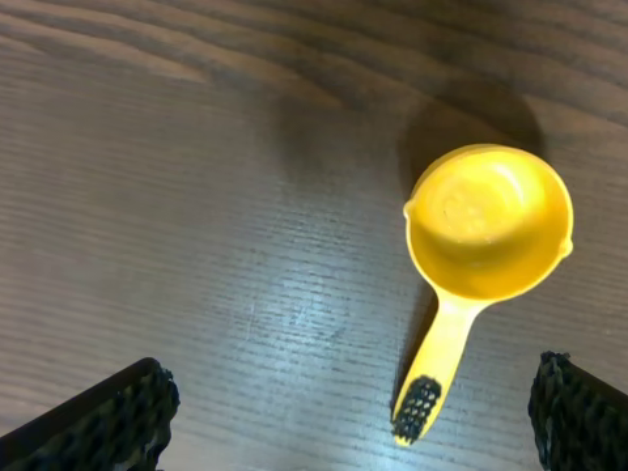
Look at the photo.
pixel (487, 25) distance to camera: 17.4 cm
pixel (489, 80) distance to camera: 17.8 cm
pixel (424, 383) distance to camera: 19.3 cm
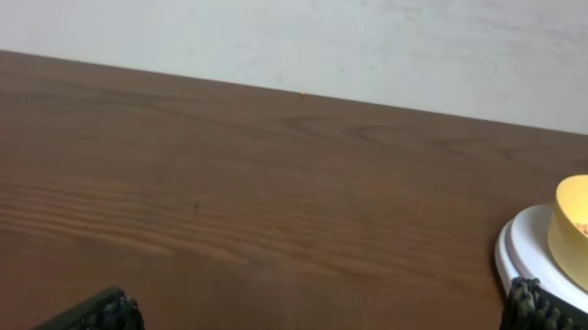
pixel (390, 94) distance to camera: 59.7 cm
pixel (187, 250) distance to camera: 32.4 cm
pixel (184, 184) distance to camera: 39.6 cm
